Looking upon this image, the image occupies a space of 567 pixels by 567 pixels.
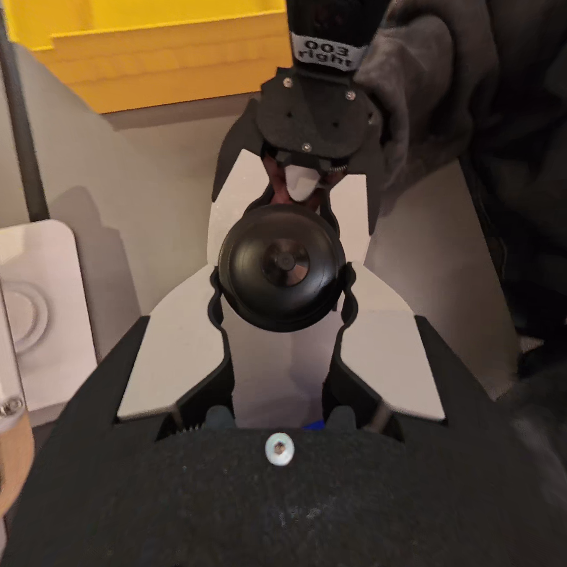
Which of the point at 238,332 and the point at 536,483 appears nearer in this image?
the point at 536,483

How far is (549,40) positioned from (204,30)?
363 millimetres

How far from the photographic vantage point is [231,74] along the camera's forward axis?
0.31 meters

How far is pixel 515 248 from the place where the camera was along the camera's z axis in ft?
1.11

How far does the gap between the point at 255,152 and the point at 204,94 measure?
261 millimetres

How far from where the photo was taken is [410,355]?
74 mm

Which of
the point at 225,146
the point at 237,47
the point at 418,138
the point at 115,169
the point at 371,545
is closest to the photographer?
the point at 371,545

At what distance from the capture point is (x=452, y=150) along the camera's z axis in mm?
354

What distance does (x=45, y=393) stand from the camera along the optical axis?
288mm

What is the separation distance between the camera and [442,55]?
26.3 cm

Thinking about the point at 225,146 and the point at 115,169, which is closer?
the point at 225,146

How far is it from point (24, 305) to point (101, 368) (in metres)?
0.34

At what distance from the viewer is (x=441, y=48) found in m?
0.26

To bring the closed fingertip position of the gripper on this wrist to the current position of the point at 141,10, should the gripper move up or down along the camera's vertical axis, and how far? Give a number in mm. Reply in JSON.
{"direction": "up", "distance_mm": 382}

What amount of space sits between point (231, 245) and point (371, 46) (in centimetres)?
25.5

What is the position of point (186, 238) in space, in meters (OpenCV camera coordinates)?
(-0.131, -0.061, 0.320)

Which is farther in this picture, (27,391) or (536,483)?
(27,391)

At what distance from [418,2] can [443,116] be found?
0.412ft

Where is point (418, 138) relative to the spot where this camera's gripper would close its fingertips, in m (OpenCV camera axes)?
(0.196, -0.199, 0.200)

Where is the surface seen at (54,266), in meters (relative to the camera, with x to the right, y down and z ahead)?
(-0.290, -0.021, 0.301)

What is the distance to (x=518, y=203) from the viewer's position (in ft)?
1.05

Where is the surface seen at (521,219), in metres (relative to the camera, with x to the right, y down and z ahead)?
(0.323, -0.087, 0.323)

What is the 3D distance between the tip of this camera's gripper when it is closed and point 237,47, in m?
0.29

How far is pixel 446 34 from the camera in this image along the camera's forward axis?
0.848ft

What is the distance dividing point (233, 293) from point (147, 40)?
0.31 meters

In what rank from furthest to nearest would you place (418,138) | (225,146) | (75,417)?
(418,138) > (225,146) > (75,417)

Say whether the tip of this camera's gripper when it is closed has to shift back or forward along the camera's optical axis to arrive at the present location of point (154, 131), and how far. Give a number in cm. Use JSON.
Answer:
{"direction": "forward", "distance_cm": 18.6}
